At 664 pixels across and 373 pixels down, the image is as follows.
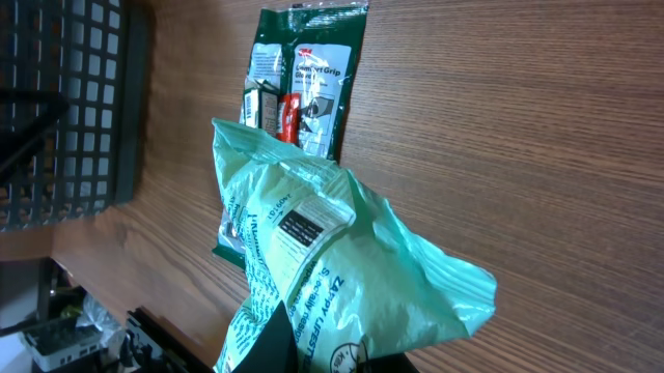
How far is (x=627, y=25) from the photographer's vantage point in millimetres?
212

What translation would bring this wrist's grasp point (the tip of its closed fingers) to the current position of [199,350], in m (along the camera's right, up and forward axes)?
(-0.181, -0.197, 0.373)

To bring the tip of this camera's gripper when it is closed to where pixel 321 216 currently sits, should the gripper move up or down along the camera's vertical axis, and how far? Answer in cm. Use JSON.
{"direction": "up", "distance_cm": 2.7}

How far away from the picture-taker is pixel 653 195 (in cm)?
20.6

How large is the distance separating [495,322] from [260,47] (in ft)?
1.154

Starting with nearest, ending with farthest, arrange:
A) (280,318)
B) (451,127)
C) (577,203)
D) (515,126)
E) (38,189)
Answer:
1. (280,318)
2. (577,203)
3. (515,126)
4. (451,127)
5. (38,189)

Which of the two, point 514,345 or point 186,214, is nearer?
point 514,345

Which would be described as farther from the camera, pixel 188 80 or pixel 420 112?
pixel 188 80

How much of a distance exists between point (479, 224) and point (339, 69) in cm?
18.6

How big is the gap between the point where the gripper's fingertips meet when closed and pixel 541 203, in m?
0.211

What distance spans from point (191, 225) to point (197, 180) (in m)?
0.065

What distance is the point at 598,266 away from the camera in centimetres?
22.2

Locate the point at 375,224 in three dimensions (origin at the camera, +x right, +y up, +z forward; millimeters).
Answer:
(12, -10, 90)

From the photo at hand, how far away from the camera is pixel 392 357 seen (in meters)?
0.060

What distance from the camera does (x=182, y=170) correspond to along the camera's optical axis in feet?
1.578

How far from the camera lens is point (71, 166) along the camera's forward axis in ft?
1.548

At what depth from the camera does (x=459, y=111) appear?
10.59 inches

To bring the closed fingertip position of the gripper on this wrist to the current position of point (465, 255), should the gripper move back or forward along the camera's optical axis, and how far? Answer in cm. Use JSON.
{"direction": "forward", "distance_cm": 17.4}

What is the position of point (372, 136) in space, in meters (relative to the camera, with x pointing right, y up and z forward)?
(0.041, 0.046, 0.312)

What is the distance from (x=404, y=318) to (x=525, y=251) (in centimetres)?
21.7

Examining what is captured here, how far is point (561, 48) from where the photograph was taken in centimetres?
23.0

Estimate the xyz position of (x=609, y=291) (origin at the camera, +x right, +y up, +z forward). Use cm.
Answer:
(18.4, -7.0, 21.9)

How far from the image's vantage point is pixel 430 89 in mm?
282

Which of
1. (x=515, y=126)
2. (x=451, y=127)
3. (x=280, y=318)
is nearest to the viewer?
(x=280, y=318)

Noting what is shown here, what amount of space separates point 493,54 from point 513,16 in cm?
2.9

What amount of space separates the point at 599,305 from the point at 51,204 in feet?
2.039

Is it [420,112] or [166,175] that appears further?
[166,175]
